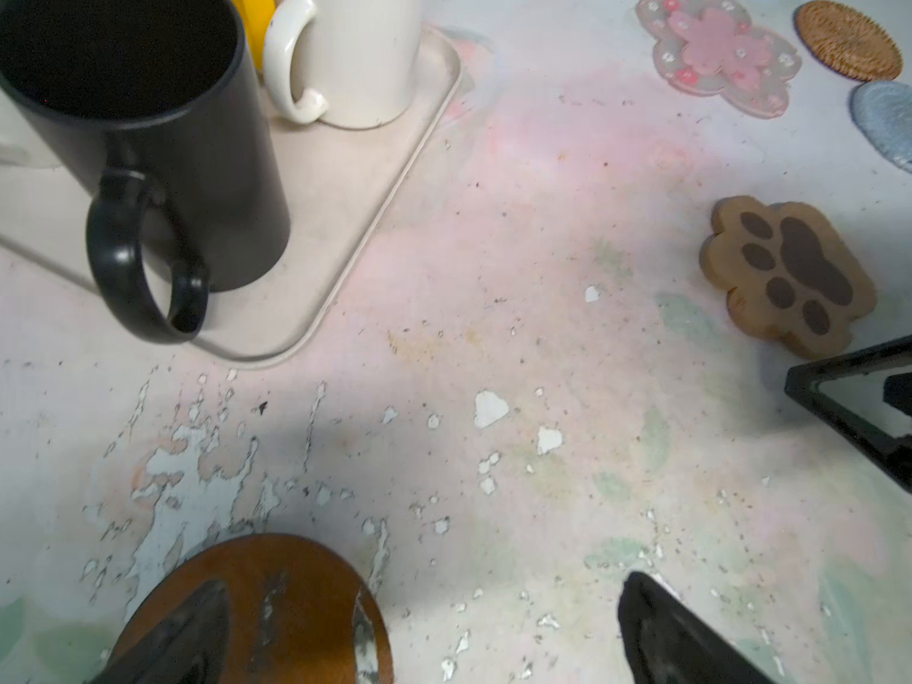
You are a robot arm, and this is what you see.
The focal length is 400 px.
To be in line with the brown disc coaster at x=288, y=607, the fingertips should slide 5.7 cm left.
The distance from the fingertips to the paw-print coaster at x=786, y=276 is 32.5 cm.
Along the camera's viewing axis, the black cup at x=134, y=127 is 12.3 cm out.
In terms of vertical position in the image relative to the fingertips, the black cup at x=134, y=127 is further up.
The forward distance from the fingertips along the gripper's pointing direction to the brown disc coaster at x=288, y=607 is 4.0 cm.
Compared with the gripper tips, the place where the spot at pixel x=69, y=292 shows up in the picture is higher.
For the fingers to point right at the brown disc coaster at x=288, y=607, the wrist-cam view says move down.
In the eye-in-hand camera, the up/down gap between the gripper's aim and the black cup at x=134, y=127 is 9.1 cm up.
